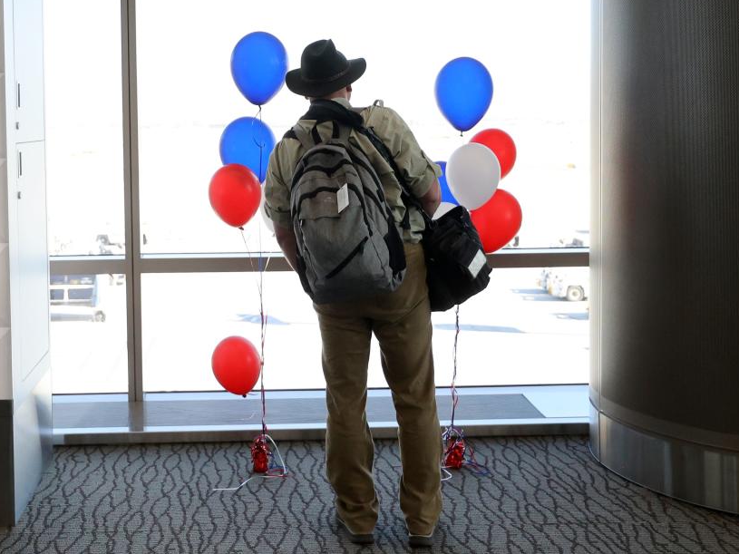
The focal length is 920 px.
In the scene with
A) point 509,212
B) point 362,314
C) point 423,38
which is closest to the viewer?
point 362,314

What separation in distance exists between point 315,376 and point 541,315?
4.15 ft

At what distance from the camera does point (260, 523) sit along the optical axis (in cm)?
336

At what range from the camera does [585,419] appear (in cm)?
435

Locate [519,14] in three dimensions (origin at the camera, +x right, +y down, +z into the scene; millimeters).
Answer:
(769, -1347, 4720)

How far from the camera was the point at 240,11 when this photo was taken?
15.3 feet

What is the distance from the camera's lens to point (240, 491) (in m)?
3.67

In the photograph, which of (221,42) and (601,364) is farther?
(221,42)

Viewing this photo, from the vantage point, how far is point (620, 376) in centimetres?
373

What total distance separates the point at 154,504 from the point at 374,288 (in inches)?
54.2

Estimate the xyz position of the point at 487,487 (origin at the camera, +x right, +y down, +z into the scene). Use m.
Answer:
(0.47, 0.84, 3.69)

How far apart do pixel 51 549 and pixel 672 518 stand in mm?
2192

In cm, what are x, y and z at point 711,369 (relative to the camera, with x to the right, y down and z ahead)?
(125, 34, 336)

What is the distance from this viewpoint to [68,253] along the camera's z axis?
4.79 meters

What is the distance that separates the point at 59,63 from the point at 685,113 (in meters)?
3.10

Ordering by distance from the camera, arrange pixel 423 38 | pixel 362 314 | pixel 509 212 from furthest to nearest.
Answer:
1. pixel 423 38
2. pixel 509 212
3. pixel 362 314

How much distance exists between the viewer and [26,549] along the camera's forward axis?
3.16m

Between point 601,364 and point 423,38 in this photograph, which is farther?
point 423,38

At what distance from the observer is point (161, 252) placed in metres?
4.79

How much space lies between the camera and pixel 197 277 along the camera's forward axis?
4774 mm

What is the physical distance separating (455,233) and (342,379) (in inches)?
24.5

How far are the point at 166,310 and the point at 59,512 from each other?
4.97 feet
